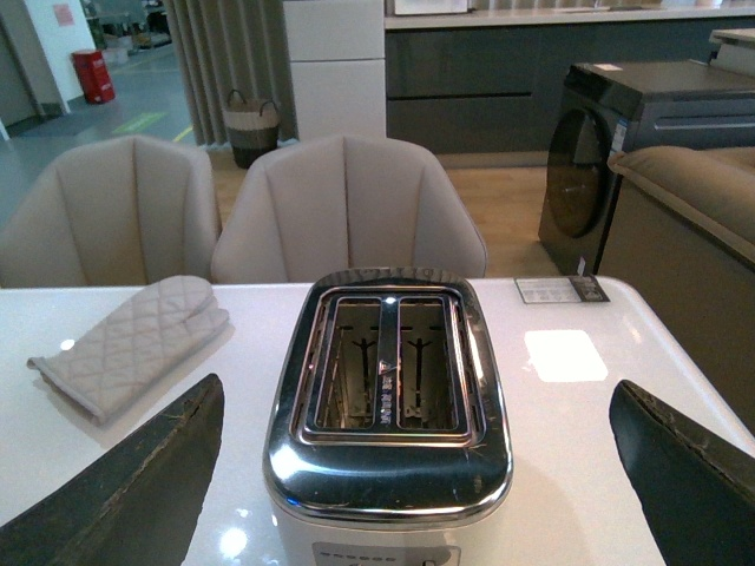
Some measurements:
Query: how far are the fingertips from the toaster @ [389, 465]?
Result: ~189 mm
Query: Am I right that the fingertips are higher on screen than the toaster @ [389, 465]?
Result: yes
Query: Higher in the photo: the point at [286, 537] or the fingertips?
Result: the fingertips
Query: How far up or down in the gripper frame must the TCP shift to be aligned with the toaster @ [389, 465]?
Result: down 155 mm
